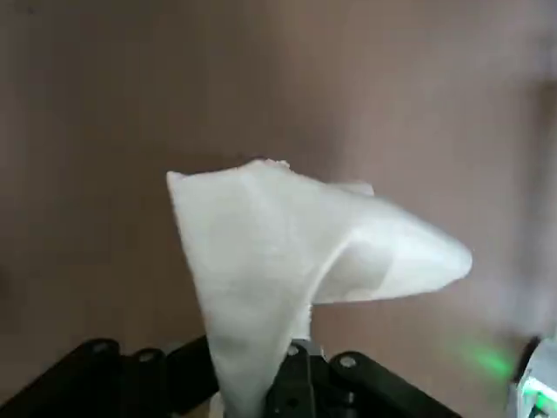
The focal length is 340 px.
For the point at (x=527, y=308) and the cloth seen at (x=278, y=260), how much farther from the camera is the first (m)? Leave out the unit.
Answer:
0.500
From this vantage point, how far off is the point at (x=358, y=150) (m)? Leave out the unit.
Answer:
0.331
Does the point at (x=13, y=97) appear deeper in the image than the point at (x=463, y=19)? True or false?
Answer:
False.
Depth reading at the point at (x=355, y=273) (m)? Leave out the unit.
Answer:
0.166
